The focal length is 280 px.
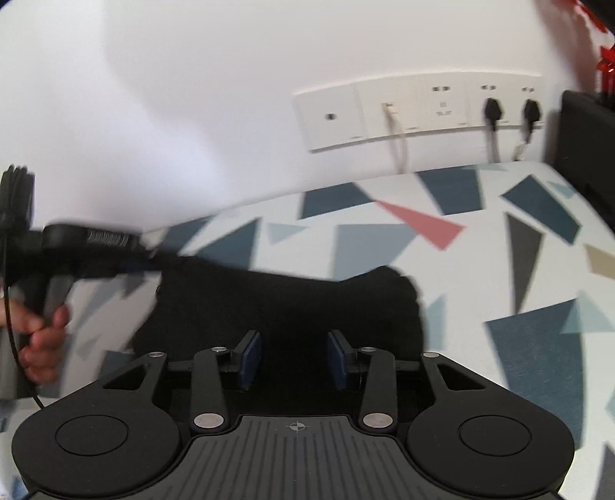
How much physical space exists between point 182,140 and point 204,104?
71 mm

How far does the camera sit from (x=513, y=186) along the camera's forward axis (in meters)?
0.310

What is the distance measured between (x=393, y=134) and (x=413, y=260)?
0.205 metres

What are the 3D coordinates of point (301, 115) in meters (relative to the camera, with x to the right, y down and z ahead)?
(0.013, -0.214, 0.364)

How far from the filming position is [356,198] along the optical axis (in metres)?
0.391

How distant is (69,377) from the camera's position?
12.15 inches

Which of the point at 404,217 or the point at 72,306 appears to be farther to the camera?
the point at 72,306

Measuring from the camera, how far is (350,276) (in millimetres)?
295

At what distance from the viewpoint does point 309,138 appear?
0.388 meters

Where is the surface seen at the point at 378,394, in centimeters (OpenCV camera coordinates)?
(2.2, 3.2, 6.7)

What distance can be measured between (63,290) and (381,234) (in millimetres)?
335

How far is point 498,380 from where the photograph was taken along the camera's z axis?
0.171 meters

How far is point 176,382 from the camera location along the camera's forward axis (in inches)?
3.33

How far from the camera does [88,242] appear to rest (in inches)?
7.01

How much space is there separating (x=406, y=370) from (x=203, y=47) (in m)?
0.427

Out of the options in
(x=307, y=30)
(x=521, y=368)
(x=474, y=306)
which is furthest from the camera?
(x=307, y=30)

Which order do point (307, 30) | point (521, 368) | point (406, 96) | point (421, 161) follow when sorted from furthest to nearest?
point (421, 161) → point (406, 96) → point (307, 30) → point (521, 368)

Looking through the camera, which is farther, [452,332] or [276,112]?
[276,112]

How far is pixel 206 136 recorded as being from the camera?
0.393 m

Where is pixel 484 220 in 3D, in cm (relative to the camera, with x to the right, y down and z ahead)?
(23.2, -5.8, 28.9)

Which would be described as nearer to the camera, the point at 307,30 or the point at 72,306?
the point at 307,30

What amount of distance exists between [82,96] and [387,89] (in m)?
0.494

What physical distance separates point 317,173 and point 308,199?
0.153ft
